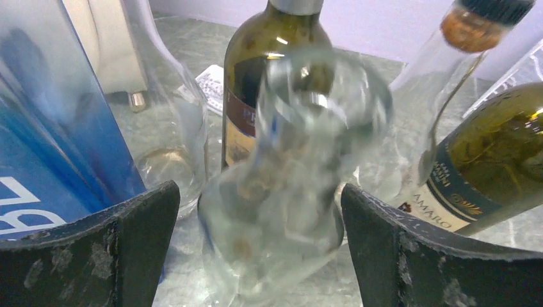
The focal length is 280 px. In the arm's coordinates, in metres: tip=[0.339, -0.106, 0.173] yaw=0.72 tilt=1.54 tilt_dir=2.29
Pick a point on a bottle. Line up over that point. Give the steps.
Bottle: at (483, 187)
Where the gripper would land: (234, 268)
Offset right in the image ≈ 0.156 m
Offset up in the image ≈ 0.023 m
Image right, in the arm's axes = (cos(yaw), sin(yaw)) = (cos(0.72), sin(0.72)) = (0.752, 0.659)
Image up, in the arm's axes = (-sin(yaw), cos(yaw)) = (-0.659, 0.752)
Move = offset right × image right + offset up × image up = 0.156 × (0.752, 0.659) + 0.023 × (-0.659, 0.752) = (0.102, 0.120) m
Target = tip + move = (0.339, -0.106) + (0.102, 0.120) = (0.441, 0.014) m
Length of the move = √(0.102² + 0.120²) = 0.157 m
Lined up before the move (within 0.02 m)? 0.157 ≥ 0.02, so no
